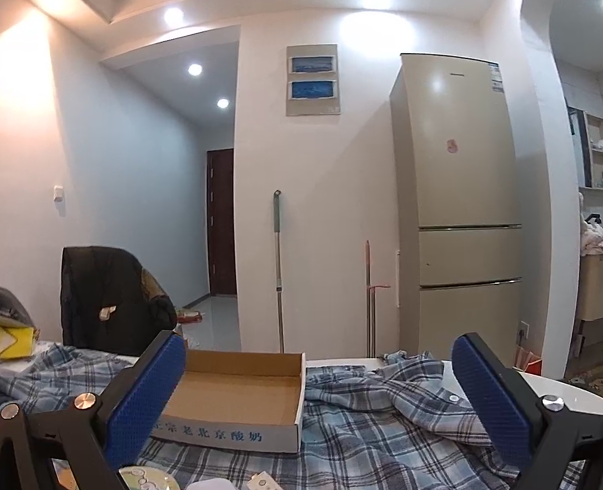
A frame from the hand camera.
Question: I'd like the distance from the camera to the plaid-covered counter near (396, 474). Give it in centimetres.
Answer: 22.3cm from the camera.

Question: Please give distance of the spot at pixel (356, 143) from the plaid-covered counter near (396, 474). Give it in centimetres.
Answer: It's about 174.3cm.

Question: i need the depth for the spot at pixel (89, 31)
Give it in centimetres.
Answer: It's about 155.4cm away.

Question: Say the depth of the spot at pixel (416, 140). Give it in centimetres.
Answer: Maybe 124.5cm.

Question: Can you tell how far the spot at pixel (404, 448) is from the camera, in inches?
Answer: The spot at pixel (404, 448) sits about 10.8in away.

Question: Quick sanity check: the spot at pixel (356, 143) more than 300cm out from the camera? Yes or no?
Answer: No.

